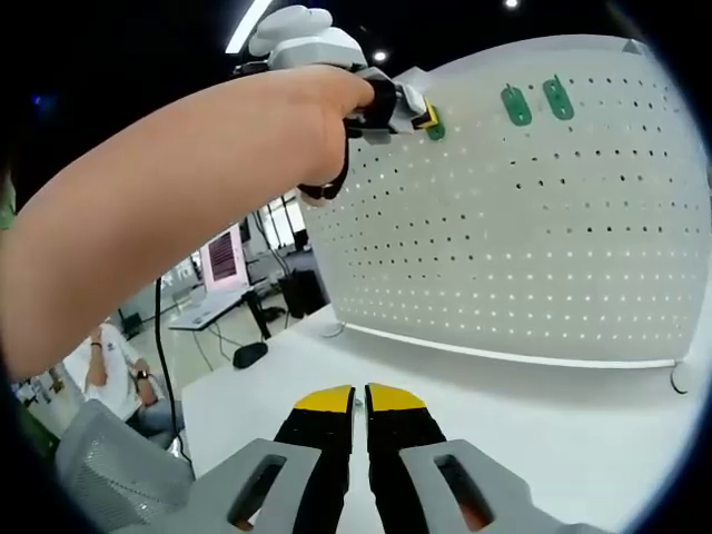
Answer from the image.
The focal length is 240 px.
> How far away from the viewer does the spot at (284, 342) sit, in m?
0.550 meters.
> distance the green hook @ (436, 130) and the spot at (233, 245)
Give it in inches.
29.4 inches.
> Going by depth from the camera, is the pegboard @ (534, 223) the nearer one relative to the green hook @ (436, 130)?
Yes.
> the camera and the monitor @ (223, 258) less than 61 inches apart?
Yes.
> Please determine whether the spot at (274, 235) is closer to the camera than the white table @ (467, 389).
No.
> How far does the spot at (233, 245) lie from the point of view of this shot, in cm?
74.3 centimeters.
